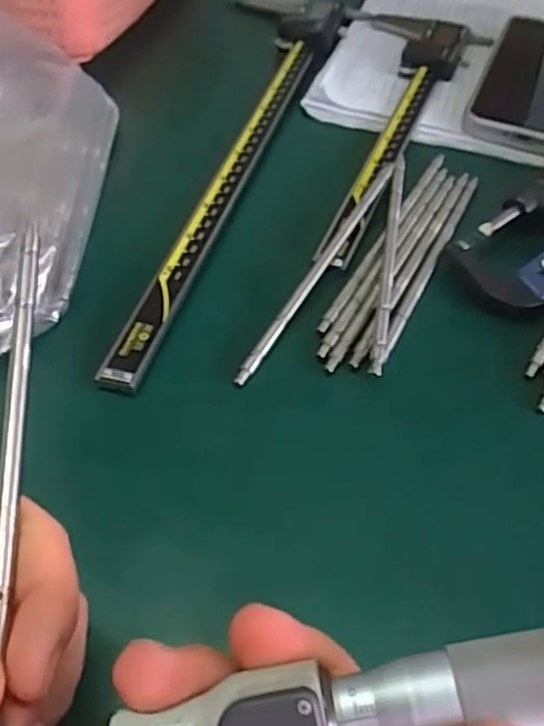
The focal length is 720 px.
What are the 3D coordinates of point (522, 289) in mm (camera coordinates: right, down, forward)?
(112, -33, 323)

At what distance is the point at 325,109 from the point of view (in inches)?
16.94

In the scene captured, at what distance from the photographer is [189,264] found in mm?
329

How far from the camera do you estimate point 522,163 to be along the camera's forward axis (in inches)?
16.13

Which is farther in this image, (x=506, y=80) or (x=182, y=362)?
(x=506, y=80)

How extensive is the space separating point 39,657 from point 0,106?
20.6 cm

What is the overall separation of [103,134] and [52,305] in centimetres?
11.9

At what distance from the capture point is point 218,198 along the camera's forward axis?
36.1 centimetres

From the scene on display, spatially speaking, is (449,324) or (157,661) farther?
(449,324)

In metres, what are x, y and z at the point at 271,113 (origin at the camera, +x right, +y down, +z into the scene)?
(0.000, -0.140, 0.418)

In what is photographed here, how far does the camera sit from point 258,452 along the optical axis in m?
0.276

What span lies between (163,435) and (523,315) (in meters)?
0.164

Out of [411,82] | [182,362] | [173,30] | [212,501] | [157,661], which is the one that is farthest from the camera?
[173,30]

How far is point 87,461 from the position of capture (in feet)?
0.878

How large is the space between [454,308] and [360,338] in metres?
0.053

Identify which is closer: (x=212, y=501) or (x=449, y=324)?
(x=212, y=501)

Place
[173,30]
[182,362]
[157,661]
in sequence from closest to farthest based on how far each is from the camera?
[157,661]
[182,362]
[173,30]

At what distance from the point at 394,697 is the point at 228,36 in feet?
1.592

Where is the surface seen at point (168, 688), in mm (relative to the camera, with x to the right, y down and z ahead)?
(-21, 65, 141)

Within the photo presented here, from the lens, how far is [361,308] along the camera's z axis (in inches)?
12.48

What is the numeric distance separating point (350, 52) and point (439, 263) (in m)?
0.210

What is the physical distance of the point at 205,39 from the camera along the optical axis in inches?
20.36

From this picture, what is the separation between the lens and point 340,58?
479mm
